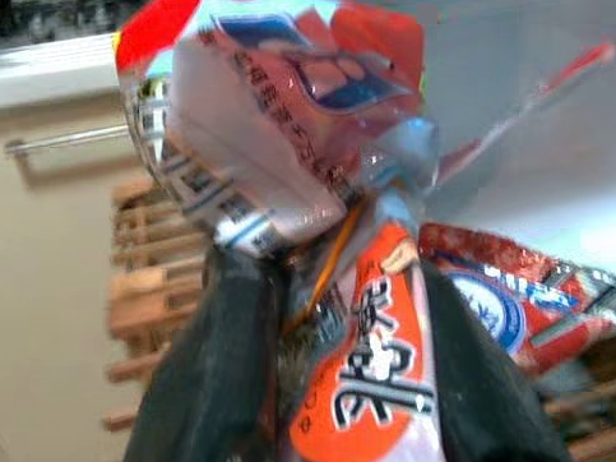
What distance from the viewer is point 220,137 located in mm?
77

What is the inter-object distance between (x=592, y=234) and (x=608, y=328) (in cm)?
38.0

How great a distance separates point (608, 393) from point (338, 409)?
12.69 inches

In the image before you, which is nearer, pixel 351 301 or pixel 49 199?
pixel 351 301

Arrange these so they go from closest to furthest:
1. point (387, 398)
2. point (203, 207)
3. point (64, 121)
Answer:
1. point (387, 398)
2. point (203, 207)
3. point (64, 121)

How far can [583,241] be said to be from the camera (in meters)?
0.420

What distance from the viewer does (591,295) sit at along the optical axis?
9.5cm

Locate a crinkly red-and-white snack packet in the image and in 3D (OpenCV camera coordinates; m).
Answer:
[293, 146], at (-0.002, -0.013, 0.079)

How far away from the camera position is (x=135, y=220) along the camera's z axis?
58.9cm

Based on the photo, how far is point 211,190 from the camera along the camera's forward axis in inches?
3.19

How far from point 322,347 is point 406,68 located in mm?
47

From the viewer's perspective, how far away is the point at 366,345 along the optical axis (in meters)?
0.065

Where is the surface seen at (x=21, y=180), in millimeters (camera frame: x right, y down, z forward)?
(-341, -60, 596)

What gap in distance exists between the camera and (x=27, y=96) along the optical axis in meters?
0.538

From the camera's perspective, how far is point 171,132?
77mm

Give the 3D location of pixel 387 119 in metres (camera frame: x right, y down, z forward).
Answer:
(0.013, -0.018, 0.084)

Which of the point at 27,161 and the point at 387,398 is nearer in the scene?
the point at 387,398
